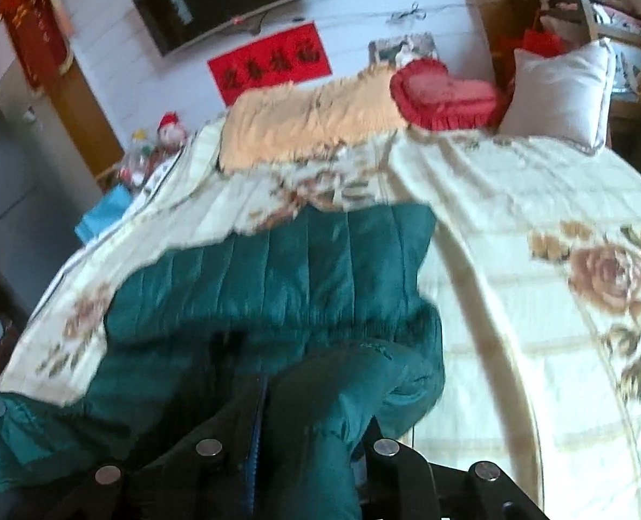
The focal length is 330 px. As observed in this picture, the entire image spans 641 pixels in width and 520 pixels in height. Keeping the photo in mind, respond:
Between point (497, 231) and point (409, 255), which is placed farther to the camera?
point (497, 231)

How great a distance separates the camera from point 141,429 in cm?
27.4

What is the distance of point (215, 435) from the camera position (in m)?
0.081

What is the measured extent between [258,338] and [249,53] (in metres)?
1.288

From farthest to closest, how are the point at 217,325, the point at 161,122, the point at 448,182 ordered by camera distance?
the point at 161,122, the point at 448,182, the point at 217,325

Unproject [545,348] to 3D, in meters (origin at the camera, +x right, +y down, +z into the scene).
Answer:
(0.218, 0.076, 0.258)

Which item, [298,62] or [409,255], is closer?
[409,255]

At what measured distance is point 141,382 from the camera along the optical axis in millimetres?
331

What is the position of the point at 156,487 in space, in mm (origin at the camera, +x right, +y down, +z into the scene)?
(-40, 55, 61)

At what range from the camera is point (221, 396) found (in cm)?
29.4

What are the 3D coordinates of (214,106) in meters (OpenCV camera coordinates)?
(-0.457, -0.709, 1.341)

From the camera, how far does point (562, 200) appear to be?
42.1 cm

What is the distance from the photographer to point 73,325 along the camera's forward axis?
57.0 centimetres

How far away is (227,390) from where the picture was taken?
298 mm

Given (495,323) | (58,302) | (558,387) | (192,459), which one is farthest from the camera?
(58,302)

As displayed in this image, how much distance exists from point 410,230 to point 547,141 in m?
0.530

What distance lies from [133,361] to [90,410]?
0.091 metres

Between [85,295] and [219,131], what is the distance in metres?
0.822

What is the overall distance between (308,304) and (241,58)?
1.292 metres

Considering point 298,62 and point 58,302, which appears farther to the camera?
point 298,62

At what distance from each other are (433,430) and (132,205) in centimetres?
119.4

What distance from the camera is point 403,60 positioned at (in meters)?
1.090

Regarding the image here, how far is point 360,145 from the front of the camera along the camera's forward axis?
3.208 ft
